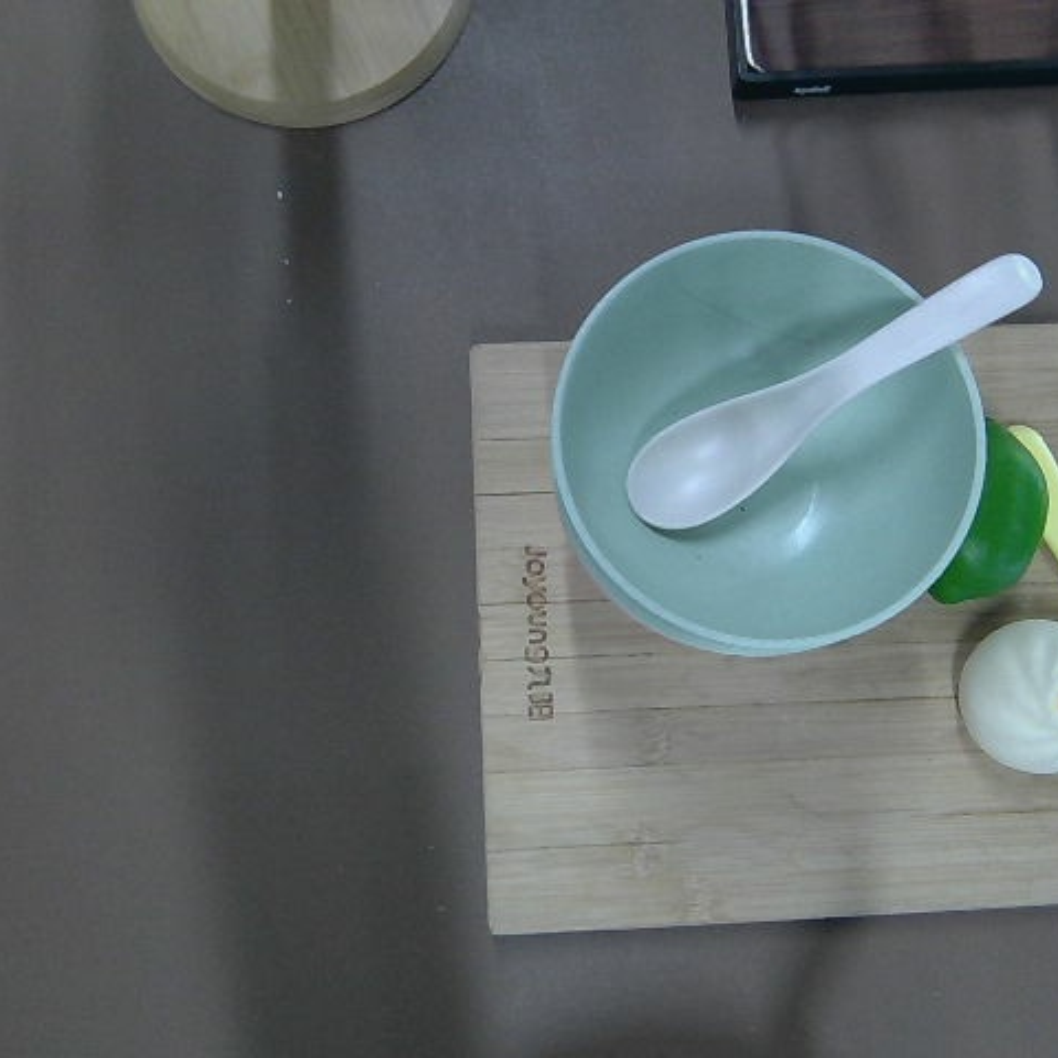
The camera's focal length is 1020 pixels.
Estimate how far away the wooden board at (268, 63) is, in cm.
43.3
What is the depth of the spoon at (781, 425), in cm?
32.4
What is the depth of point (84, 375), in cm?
42.7
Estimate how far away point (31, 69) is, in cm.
43.9
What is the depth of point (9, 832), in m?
0.408
